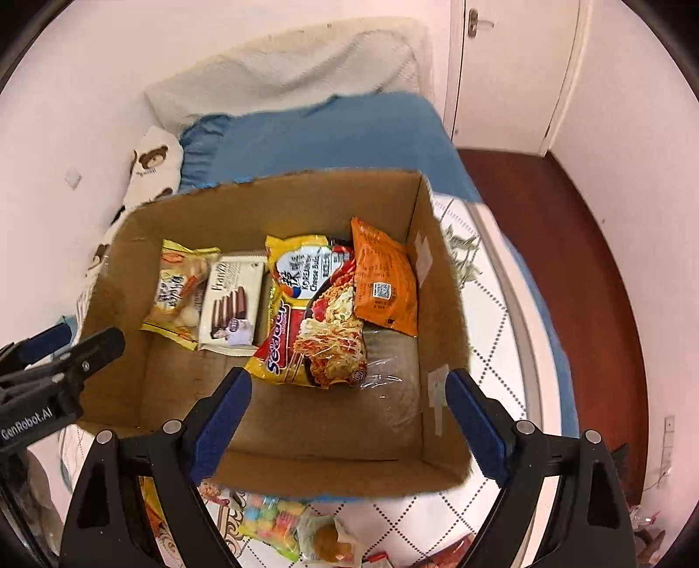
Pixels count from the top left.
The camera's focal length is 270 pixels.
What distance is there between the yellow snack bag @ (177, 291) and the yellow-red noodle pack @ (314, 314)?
5.9 inches.
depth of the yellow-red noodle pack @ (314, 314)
9.0 inches.
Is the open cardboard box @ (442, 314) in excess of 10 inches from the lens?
No.
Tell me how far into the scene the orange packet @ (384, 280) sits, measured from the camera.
9.2 inches.
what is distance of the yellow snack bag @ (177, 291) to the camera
9.4 inches.
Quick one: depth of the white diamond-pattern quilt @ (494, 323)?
9.5 inches.
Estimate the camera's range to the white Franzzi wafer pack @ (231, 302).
10.0 inches.
